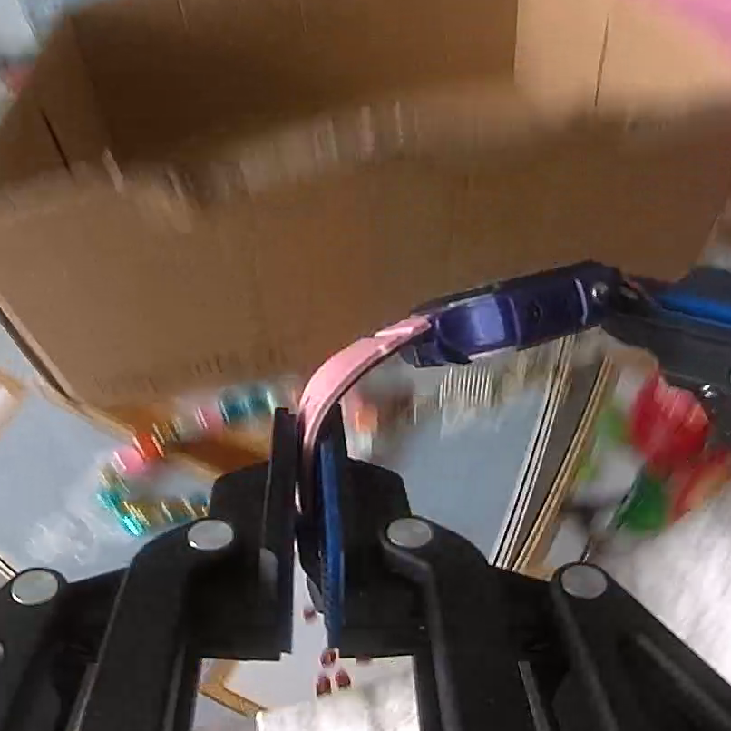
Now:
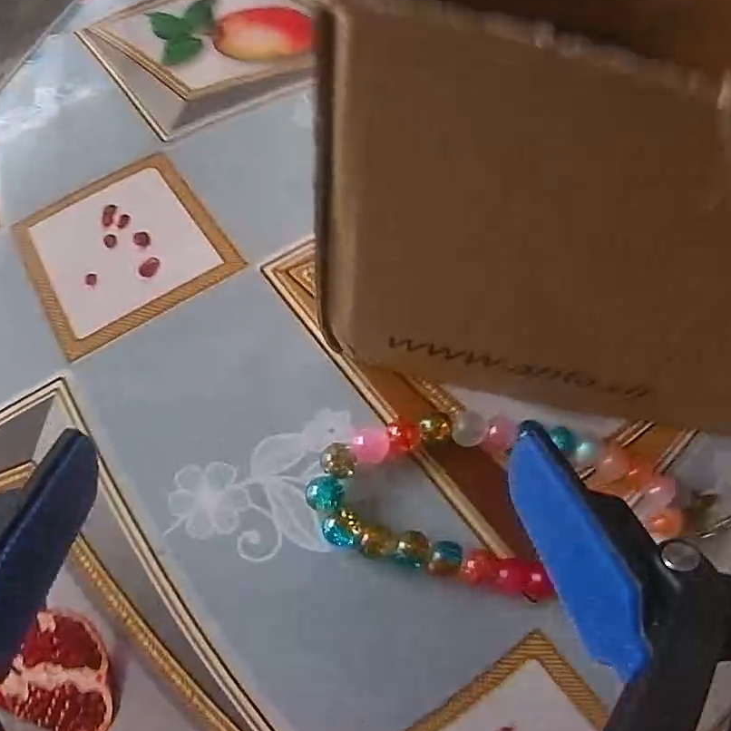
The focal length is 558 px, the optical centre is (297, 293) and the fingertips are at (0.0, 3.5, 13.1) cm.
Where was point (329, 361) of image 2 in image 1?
[87, 421]
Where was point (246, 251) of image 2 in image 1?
[23, 380]
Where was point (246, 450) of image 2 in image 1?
[59, 498]
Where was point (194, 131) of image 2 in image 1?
out of view
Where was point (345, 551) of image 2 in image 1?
[138, 530]
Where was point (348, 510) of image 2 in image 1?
[130, 502]
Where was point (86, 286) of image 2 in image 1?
out of view
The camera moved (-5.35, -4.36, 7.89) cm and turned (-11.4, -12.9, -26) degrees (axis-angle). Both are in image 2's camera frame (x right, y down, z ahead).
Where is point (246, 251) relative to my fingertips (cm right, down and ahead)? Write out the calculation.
Same point in image 1: (23, 380)
Lens distortion: noticeable, but triangulation still works here
Corrected for the turn = (23, 380) rotated by (11.4, 12.9, 26) degrees = (175, 176)
Disparity in y = 176 - 251 = -75 px
Pixels from centre = 176 - 293 = -117 px
Depth = (focal length * move down - pixels from centre * move ahead) / disparity = (558 * (-4.36) - (-117) * 7.89) / (-75) = (-2432.88 - (-923.13)) / (-75) = -1509.75 / (-75) = 20.1 cm
Right of the camera = (x - centre x) * depth / focal length = (246 - 297) * 20.1 / 558 = -1.8 cm
Down from the camera = (y - centre y) * depth / focal length = (251 - 293) * 20.1 / 558 = -1.5 cm
Offset = (right, down, depth) - fingertips = (-1.8, -1.5, 20.1) - (0.0, 3.5, 13.1) = (-1.8, -5.0, 7.0) cm
Between the fingers? no
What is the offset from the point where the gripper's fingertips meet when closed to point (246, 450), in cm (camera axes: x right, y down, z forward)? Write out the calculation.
Same point in image 1: (59, 498)
Lens distortion: noticeable, but triangulation still works here
Corrected for the turn = (59, 498) rotated by (11.4, 12.9, 26) degrees = (164, 288)
Disparity in y = 288 - 450 = -162 px
Pixels from centre = 288 - 293 = -5 px
Depth = (focal length * move down - pixels from centre * move ahead) / disparity = (558 * (-4.36) - (-5) * 7.89) / (-162) = (-2432.88 - (-39.45)) / (-162) = -2393.43 / (-162) = 14.8 cm
Right of the camera = (x - centre x) * depth / focal length = (246 - 297) * 14.8 / 558 = -1.4 cm
Down from the camera = (y - centre y) * depth / focal length = (450 - 293) * 14.8 / 558 = 4.2 cm
Offset = (right, down, depth) - fingertips = (-1.4, 4.2, 14.8) - (0.0, 3.5, 13.1) = (-1.4, 0.7, 1.7) cm
Between the fingers? maybe
